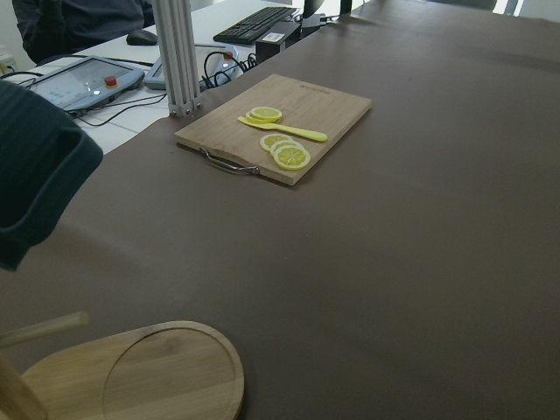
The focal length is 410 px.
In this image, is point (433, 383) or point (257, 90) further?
point (257, 90)

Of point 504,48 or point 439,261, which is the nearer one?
point 439,261

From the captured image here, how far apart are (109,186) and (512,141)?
27.36 inches

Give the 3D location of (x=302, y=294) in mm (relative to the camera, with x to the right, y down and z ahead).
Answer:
(25, 94, 467)

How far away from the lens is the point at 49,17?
1.350 meters

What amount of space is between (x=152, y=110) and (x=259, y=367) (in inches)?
31.18

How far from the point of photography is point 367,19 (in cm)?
130.2

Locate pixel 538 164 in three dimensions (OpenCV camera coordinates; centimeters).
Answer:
(43.5, -8.2, 68.5)

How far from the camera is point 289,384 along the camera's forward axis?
0.386m

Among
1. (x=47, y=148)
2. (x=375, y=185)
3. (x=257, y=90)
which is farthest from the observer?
(x=257, y=90)

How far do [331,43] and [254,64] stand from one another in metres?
0.222

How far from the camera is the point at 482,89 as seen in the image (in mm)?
911

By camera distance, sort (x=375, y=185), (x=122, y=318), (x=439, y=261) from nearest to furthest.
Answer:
(x=122, y=318)
(x=439, y=261)
(x=375, y=185)

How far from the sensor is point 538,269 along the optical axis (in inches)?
19.84

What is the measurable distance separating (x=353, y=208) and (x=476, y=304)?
0.202 m

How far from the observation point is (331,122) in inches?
29.38

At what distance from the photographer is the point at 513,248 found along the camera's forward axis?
53.2cm

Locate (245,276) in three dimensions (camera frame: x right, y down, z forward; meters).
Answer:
(-0.042, 0.077, 0.484)

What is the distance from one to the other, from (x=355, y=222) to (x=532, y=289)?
224 millimetres

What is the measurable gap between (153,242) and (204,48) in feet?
3.072

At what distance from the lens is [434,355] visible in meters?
0.412

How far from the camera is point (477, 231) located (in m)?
0.555

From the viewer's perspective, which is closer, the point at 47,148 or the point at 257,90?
the point at 47,148
